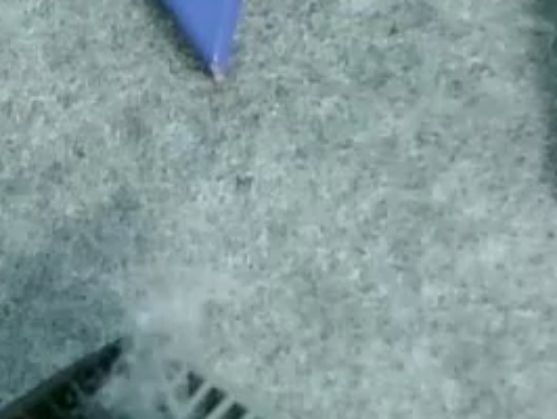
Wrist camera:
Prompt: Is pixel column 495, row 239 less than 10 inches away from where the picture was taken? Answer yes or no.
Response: yes

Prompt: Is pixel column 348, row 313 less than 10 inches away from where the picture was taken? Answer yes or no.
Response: yes

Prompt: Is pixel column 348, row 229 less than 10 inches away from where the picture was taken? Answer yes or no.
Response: yes

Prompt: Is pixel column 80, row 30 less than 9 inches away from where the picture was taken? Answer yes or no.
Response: yes

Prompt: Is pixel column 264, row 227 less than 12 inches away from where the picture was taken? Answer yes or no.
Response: yes

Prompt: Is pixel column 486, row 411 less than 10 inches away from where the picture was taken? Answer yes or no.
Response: yes

